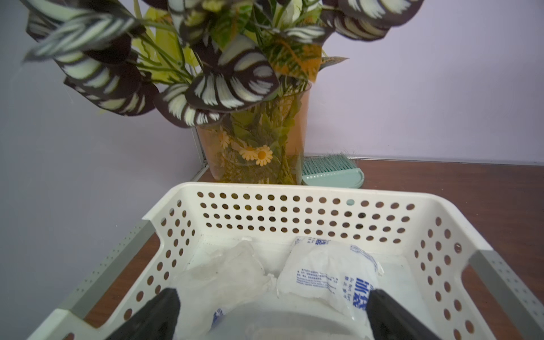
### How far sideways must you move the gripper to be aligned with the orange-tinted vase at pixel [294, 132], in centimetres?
right by 3.0 cm

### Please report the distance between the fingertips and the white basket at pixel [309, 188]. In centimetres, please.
14.1 cm

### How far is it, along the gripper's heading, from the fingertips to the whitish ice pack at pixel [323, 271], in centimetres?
7.7 cm

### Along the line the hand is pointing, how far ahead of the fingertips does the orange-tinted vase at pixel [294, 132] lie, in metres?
0.196 m

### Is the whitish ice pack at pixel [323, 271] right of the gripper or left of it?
right

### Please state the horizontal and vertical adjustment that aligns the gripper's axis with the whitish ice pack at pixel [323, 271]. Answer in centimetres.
right by 5.4 cm and down by 7.7 cm

